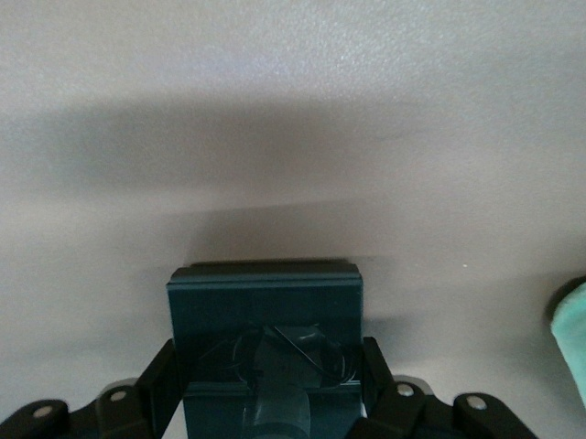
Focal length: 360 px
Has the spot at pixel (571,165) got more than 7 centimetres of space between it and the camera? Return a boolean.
True

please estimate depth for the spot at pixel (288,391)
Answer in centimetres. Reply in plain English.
The distance from the camera to the spot at pixel (288,391) is 13.4 centimetres.

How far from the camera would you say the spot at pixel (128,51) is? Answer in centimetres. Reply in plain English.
The spot at pixel (128,51) is at a depth of 11.5 centimetres.

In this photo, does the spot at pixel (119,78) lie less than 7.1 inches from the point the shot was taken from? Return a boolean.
True

